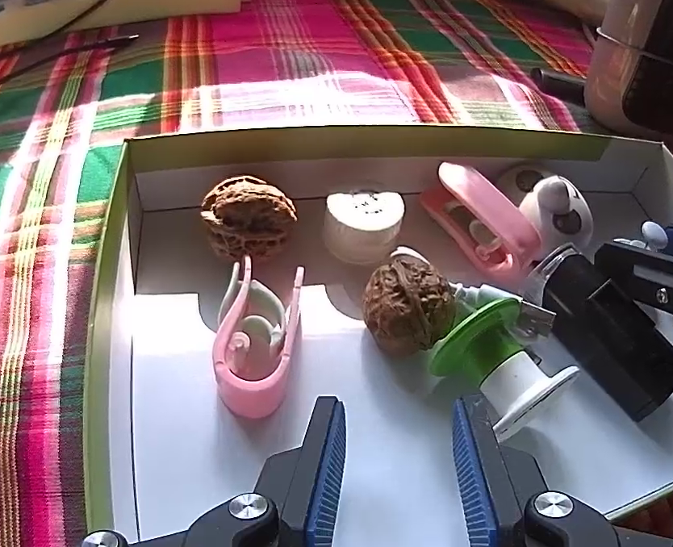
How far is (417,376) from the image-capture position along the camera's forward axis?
0.15 metres

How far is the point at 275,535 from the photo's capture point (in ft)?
0.25

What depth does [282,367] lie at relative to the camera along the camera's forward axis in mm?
130

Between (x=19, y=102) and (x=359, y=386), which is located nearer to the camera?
(x=359, y=386)

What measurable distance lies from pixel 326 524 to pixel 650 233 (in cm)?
15.7

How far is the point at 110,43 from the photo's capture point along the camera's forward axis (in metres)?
0.27

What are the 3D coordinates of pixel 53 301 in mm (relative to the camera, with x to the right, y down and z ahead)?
(-101, 9, 157)

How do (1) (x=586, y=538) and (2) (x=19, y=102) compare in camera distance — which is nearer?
(1) (x=586, y=538)

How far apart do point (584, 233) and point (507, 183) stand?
0.123 feet

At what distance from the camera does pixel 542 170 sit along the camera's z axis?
7.64 inches

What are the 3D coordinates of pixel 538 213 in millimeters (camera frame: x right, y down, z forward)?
(78, -24, 181)

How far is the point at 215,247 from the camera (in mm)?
160

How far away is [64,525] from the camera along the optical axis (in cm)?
11.2

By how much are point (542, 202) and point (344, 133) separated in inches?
3.20

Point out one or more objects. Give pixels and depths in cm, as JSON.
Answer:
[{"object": "green-topped white stopper", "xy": [498, 352], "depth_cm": 13.1}, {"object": "white cap", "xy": [362, 223], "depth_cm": 16.5}]

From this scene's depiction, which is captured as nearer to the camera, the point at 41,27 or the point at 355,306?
the point at 355,306

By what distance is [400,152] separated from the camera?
184 millimetres

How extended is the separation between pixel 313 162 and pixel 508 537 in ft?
0.47
